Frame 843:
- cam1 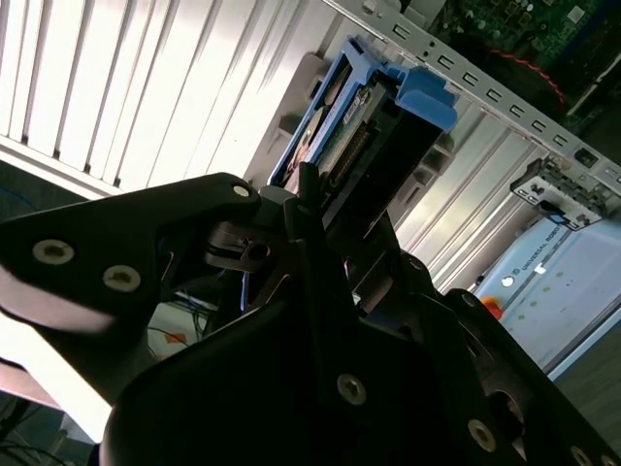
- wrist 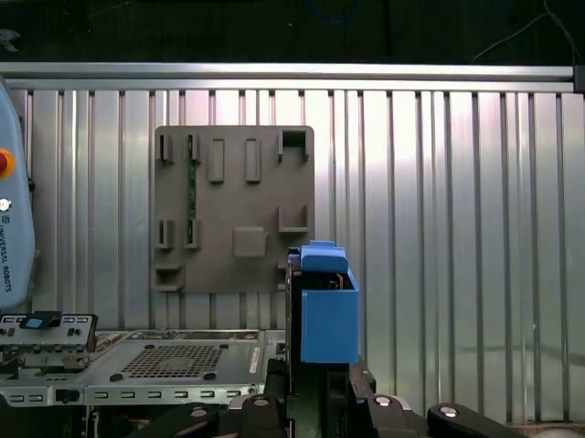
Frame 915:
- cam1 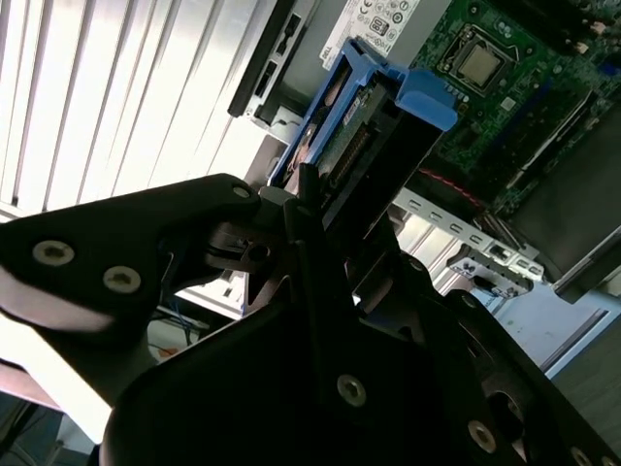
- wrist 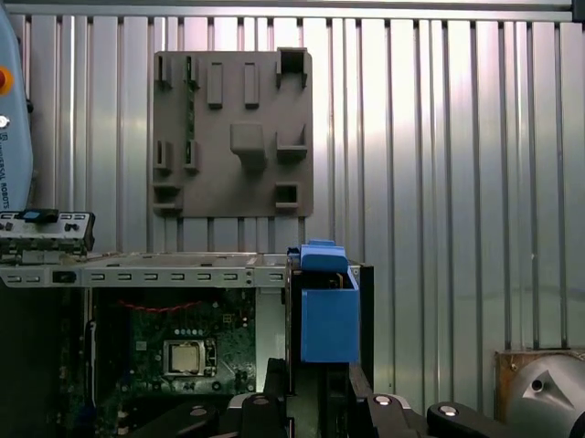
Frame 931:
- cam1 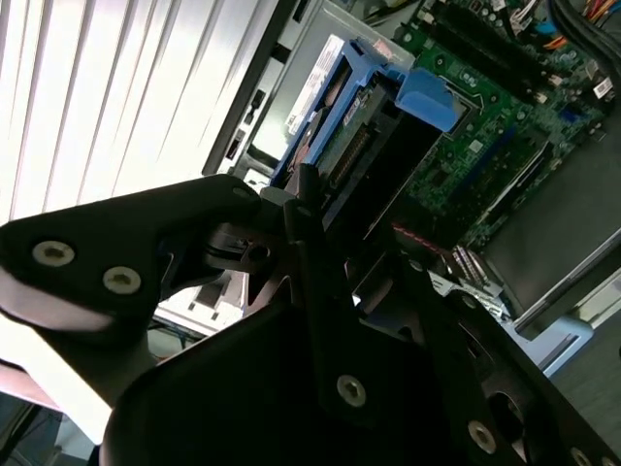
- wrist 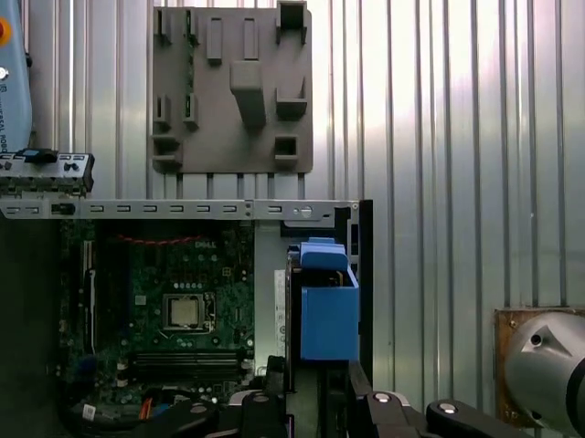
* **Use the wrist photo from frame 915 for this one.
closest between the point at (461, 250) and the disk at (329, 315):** the disk at (329, 315)
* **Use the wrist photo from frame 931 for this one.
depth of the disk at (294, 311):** 13.0 cm
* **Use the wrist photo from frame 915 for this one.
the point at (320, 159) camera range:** 48.0 cm
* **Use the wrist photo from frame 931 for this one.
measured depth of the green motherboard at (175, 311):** 44.8 cm
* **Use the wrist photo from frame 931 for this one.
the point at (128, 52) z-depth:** 47.1 cm
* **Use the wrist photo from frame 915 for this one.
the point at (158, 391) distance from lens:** 44.8 cm
